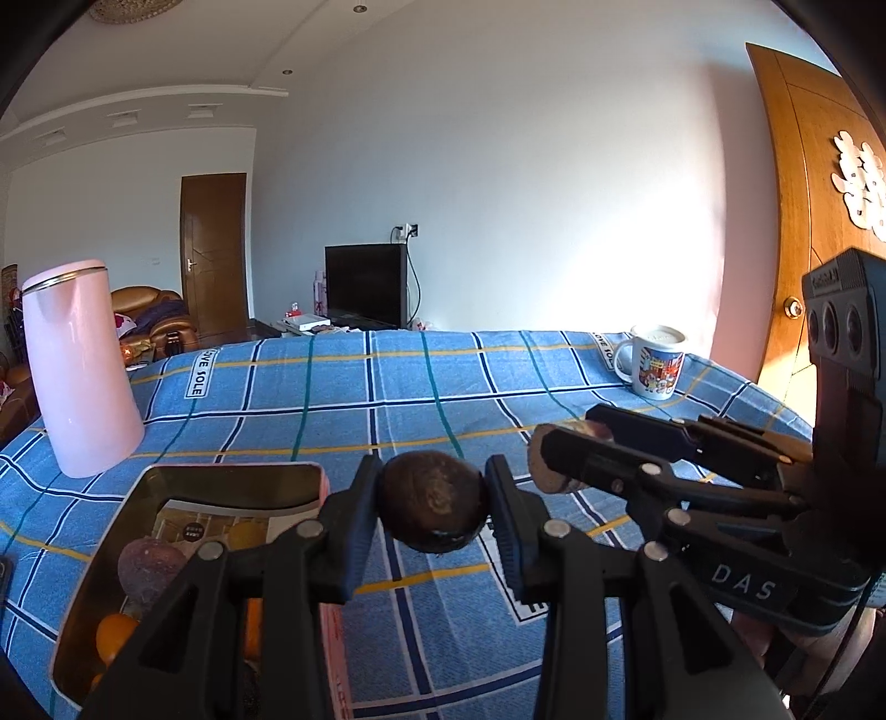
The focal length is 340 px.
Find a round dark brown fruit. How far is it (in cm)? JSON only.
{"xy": [432, 498], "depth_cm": 10.0}
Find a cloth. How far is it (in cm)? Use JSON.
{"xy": [438, 638], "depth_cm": 14.0}
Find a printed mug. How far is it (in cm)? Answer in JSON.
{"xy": [657, 346], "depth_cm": 40.0}
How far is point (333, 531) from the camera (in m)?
0.08
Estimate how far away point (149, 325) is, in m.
2.34
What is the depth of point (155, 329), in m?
2.28
